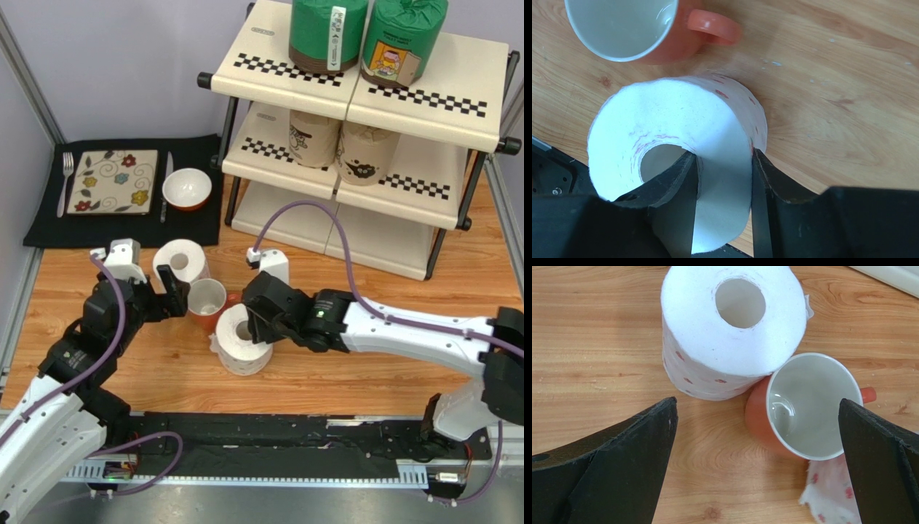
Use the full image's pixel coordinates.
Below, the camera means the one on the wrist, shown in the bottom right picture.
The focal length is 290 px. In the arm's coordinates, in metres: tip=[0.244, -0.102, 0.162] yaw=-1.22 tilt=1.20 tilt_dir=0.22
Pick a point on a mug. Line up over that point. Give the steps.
Mug: pixel (805, 407)
Spot straight below the gripper: (712, 432)
Error right in the picture: about 0.091 m
Error up in the picture: about 0.026 m
Picture right, in the arm's axes = (cos(yaw), sin(yaw)) = (cos(-1.22), sin(-1.22)) = (0.344, -0.939)
Picture up, in the arm's axes = (-sin(yaw), cos(yaw)) = (0.939, 0.344)
Move = error right * picture right + error up * picture up = 0.091 * (0.344, -0.939) + 0.026 * (0.939, 0.344) = (0.056, -0.077) m
Goal = tip + move = (0.244, -0.102) + (0.056, -0.077) = (0.300, -0.179) m
Distance to move = sqrt(0.056^2 + (-0.077)^2) = 0.095 m
Lined up before the move (within 0.02 m)? 0.095 >= 0.02, so no
